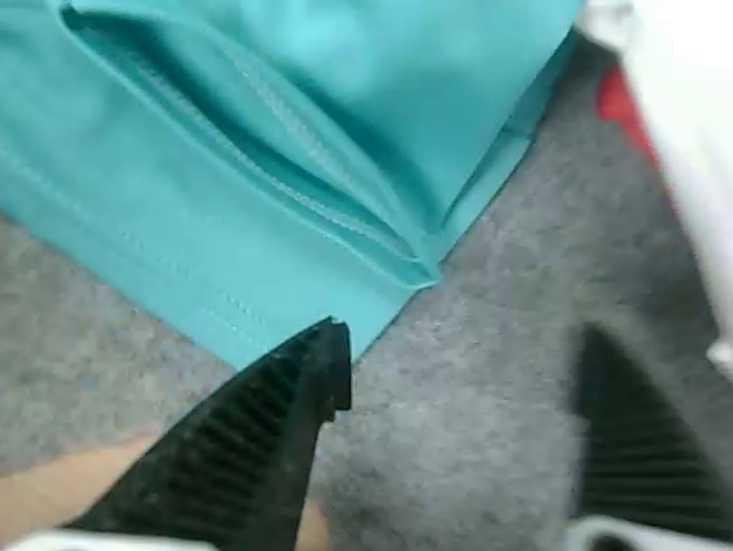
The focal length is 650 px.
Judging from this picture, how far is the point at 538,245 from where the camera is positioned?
0.176 m

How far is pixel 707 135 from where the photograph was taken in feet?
0.378

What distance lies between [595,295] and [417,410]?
0.060 m

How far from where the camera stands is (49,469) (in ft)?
0.619

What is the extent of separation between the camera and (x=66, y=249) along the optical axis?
0.171 m

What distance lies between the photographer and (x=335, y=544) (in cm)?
19.8

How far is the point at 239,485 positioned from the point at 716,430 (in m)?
0.160

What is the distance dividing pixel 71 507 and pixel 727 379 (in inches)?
7.60

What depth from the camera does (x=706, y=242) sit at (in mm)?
130

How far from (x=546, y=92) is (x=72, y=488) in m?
0.170

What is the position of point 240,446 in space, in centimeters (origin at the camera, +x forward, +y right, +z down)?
(9.8, -1.9, 2.5)

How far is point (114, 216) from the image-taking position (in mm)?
168

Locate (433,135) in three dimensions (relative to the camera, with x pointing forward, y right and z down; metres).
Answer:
(0.153, 0.016, -0.033)

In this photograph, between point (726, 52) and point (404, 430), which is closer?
point (726, 52)

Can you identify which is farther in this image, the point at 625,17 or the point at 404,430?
the point at 404,430

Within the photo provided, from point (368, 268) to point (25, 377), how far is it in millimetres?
96

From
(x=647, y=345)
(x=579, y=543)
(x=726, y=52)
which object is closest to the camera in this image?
(x=579, y=543)

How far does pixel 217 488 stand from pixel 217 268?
0.294 ft

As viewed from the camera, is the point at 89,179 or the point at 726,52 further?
the point at 89,179

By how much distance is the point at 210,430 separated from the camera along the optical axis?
0.101 metres

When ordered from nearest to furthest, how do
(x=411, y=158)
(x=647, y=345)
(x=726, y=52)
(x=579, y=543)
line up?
1. (x=579, y=543)
2. (x=726, y=52)
3. (x=411, y=158)
4. (x=647, y=345)

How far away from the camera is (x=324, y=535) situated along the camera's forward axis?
197mm

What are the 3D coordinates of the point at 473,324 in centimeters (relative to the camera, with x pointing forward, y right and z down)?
(18.1, 3.0, 1.4)
